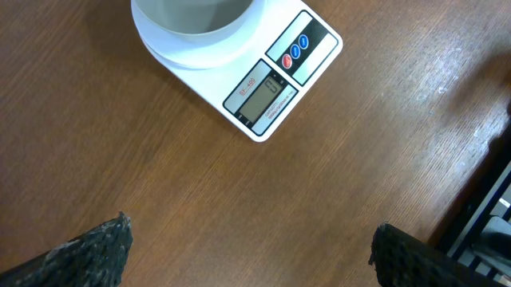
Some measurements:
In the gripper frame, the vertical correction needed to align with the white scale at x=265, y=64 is 26 mm up.
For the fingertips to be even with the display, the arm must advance 211 mm.
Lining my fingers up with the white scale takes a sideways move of 10 mm right.
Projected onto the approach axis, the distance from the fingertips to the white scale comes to 223 mm.
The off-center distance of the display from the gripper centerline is 14 mm right.
